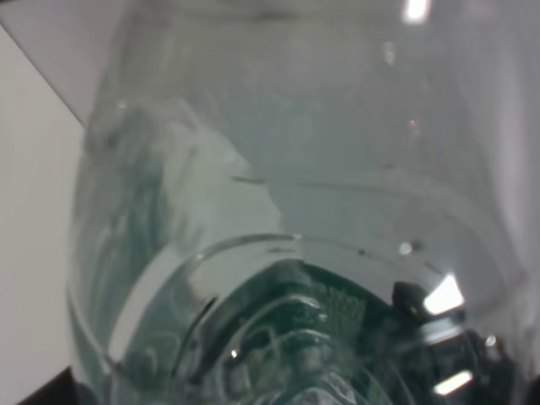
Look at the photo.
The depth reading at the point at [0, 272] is 18.3 cm.
